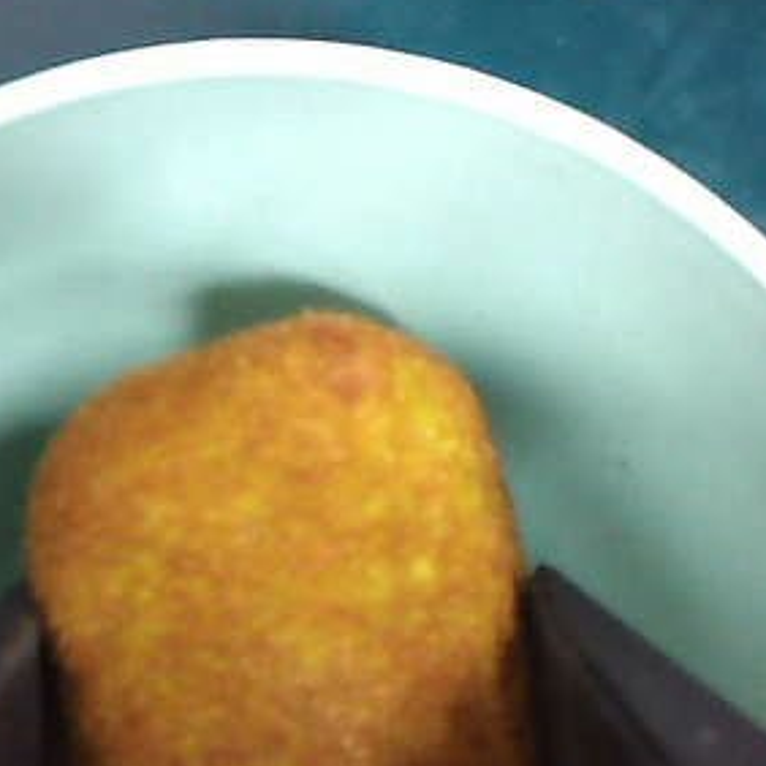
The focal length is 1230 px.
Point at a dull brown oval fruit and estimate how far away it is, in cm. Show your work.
Position in the image: (270, 533)
Opposite edges: (57, 643), (518, 634)
Span in the image = √((518 − 57)² + (643 − 634)²) = 461 px
Actual span ≈ 4.1 cm
Depth = focal length × actual span / span in the image = 1230 × 4.1 / 461 = 10.9 cm
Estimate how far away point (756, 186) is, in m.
0.168
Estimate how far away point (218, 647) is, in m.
0.102
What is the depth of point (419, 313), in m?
0.142
